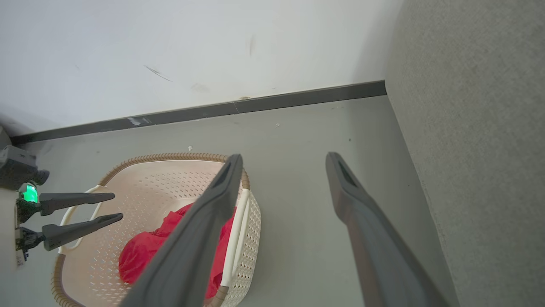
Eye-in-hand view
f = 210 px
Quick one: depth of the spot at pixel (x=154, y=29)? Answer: 41.1 centimetres.
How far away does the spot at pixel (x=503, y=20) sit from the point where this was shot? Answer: 14.2 centimetres.
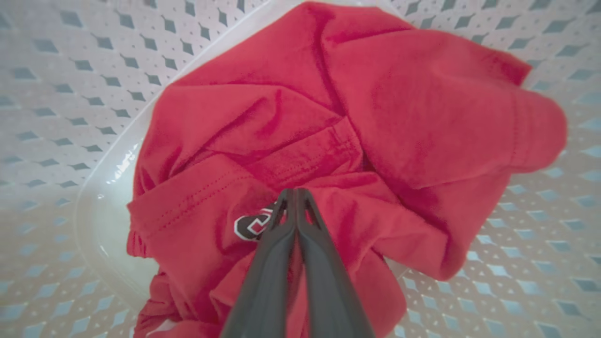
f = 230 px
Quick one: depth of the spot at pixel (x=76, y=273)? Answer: 13.4 centimetres.
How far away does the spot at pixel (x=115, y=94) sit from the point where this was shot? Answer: 11.2 centimetres.
